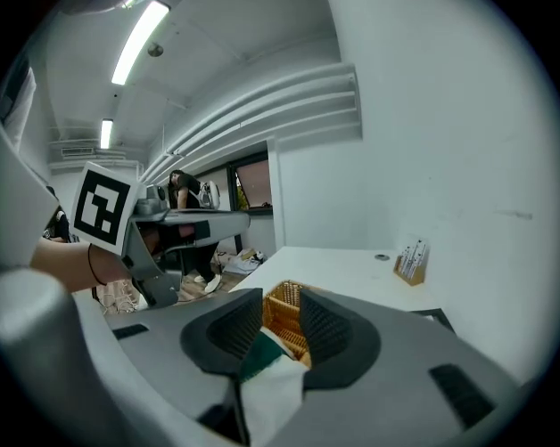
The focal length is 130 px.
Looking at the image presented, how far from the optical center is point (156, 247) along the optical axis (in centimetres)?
11.7

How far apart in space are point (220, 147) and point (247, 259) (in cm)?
178.5

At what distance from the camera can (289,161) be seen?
1.43 m

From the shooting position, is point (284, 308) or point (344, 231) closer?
point (284, 308)

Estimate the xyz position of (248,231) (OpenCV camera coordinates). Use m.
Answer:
(-0.513, 0.138, 2.132)

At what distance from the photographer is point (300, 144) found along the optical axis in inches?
52.50

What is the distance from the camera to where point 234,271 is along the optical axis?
6.533 feet

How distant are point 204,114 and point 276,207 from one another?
6.492 ft

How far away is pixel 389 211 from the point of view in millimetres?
627

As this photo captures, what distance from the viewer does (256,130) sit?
150.2 centimetres

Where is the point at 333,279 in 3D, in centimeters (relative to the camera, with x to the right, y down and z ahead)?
(18.8, 19.5, 42.9)

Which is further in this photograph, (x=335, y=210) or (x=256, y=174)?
(x=256, y=174)

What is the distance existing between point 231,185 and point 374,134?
6.467ft

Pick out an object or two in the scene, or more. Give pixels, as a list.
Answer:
- white tissue (271, 389)

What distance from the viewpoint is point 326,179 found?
1307mm

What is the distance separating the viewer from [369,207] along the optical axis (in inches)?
43.81

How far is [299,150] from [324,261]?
1257mm

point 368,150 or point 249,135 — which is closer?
point 368,150
